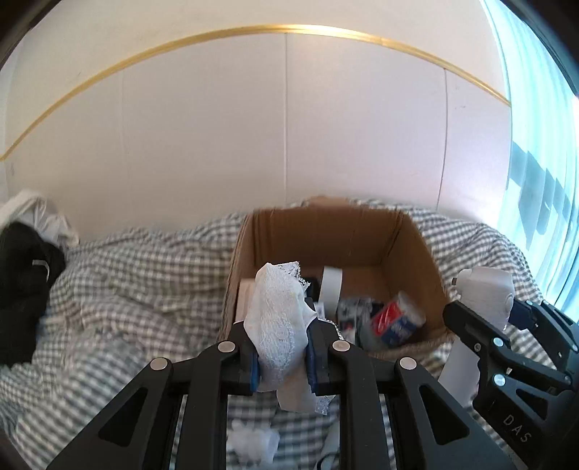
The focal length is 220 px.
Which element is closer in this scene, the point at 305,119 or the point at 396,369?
the point at 396,369

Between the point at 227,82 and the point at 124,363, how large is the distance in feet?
1.717

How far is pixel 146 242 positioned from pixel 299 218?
1.068 feet

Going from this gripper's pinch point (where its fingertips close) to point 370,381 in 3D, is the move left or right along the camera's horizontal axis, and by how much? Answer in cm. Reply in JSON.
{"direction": "right", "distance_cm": 2.9}

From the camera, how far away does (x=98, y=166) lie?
0.412 meters

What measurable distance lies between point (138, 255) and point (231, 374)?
424 mm

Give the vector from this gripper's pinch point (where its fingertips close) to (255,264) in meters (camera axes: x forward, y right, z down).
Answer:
(0.279, -0.049, -0.003)

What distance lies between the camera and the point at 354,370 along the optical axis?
0.065 meters

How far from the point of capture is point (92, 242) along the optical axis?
47.2cm

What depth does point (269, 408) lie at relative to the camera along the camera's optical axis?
0.248 meters

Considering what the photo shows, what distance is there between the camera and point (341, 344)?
0.080m

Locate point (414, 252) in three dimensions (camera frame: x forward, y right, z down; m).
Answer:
(0.304, 0.207, 0.009)

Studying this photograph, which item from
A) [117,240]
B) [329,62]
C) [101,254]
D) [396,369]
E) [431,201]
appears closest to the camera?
[396,369]

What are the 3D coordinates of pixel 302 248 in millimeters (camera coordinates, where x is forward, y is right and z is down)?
(393, 36, 2)

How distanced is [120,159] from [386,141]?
0.625 meters

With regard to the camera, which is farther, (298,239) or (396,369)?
(298,239)

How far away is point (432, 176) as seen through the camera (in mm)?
438

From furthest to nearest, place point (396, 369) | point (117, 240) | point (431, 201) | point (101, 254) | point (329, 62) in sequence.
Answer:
1. point (431, 201)
2. point (117, 240)
3. point (101, 254)
4. point (329, 62)
5. point (396, 369)

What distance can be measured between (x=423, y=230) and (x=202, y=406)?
1.579 feet

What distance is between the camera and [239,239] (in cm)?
29.3

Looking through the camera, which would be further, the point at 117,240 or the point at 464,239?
the point at 117,240

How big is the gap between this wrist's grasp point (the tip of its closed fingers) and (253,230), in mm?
236

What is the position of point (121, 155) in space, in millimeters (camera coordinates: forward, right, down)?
(406, -393, -225)

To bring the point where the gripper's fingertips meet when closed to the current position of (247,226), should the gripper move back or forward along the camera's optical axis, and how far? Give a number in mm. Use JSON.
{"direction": "forward", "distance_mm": 185}

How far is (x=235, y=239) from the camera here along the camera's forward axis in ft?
1.339

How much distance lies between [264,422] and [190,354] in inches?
5.98

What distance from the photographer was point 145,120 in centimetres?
37.3
